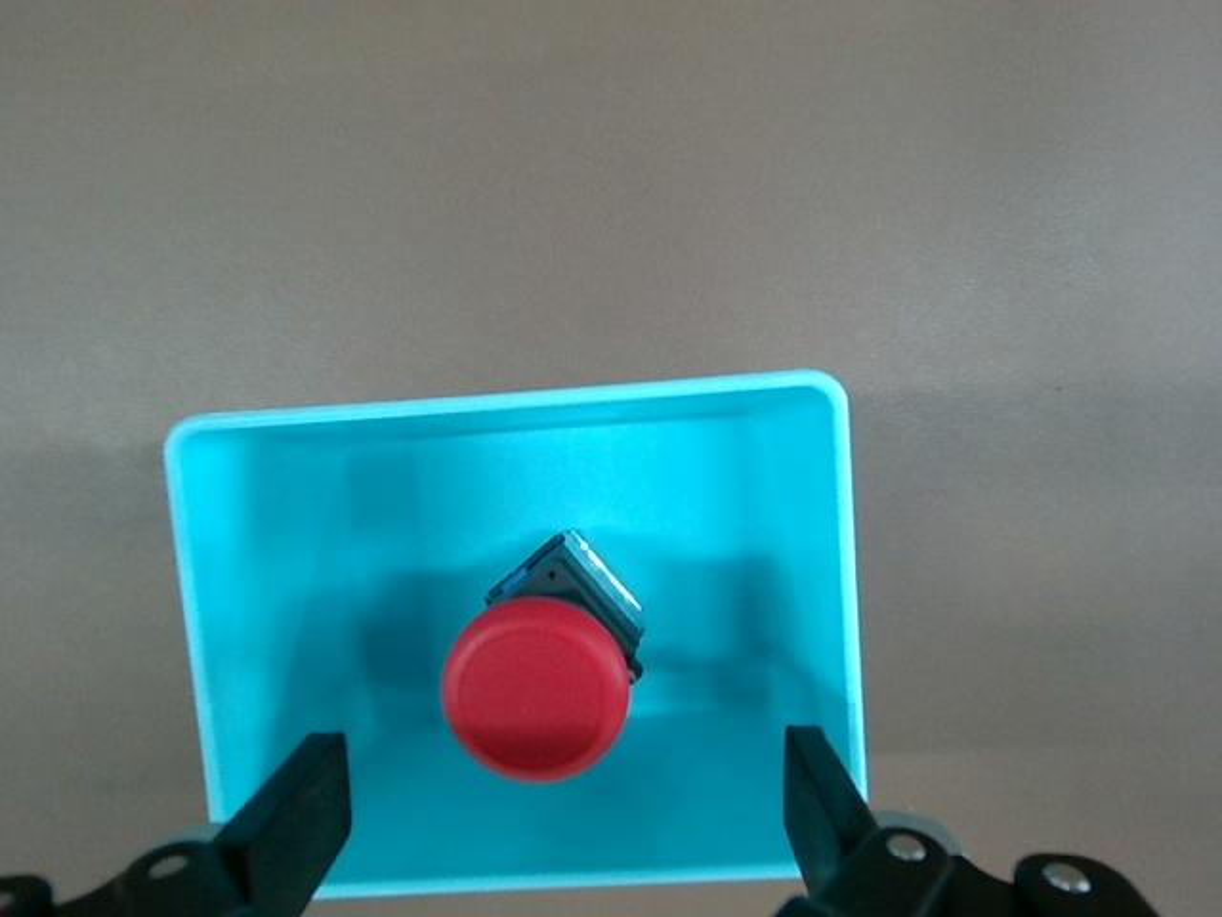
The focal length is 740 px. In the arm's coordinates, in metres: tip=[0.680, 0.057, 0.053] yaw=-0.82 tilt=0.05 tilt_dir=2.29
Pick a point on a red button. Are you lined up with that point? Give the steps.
Red button: pixel (537, 688)
Going straight down, the gripper lands at: (570, 746)
Offset right in the image ≈ -0.005 m
Offset up in the image ≈ 0.018 m
Image right, in the arm's axes = (cos(yaw), sin(yaw)) = (cos(-0.82), sin(-0.82)) = (0.682, -0.731)
Image up, in the arm's axes = (-sin(yaw), cos(yaw)) = (0.731, 0.682)
Move = offset right · image right + offset up · image up = -0.005 · (0.682, -0.731) + 0.018 · (0.731, 0.682) = (0.010, 0.016) m
Goal = tip + move = (0.680, 0.057) + (0.010, 0.016) = (0.690, 0.073) m
Distance to move = √(0.010² + 0.016²) = 0.019 m
Lined up (within 0.02 m)? 0.019 < 0.02, so yes
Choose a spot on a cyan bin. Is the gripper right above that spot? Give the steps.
Cyan bin: pixel (505, 405)
Going straight down, the gripper lands at: (570, 746)
Offset right in the image ≈ -0.013 m
Offset up in the image ≈ 0.076 m
Image right, in the arm's axes = (cos(yaw), sin(yaw)) = (cos(-0.82), sin(-0.82)) = (0.682, -0.731)
Image up, in the arm's axes = (-sin(yaw), cos(yaw)) = (0.731, 0.682)
Move = offset right · image right + offset up · image up = -0.013 · (0.682, -0.731) + 0.076 · (0.731, 0.682) = (0.047, 0.061) m
Goal = tip + move = (0.680, 0.057) + (0.047, 0.061) = (0.727, 0.118) m
Distance to move = √(0.047² + 0.061²) = 0.077 m
Lined up (within 0.02 m)? 0.077 ≥ 0.02, so no
